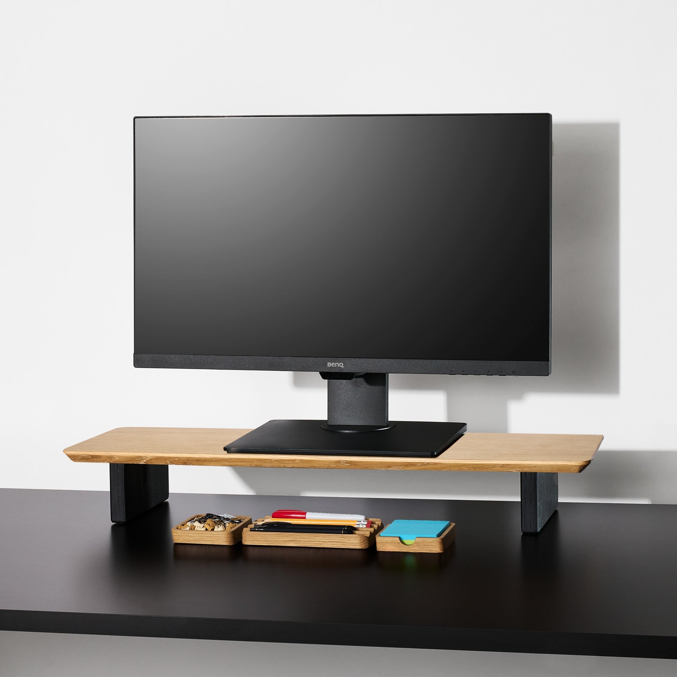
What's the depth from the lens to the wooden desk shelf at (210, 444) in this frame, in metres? Its depth is about 1.941 m.
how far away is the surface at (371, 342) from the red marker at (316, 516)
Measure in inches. It's about 10.5 in.
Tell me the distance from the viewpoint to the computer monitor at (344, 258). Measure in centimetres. It's roughly 193.4 cm from the lens.
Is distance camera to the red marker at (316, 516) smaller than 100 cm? no
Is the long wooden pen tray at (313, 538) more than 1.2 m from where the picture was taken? yes
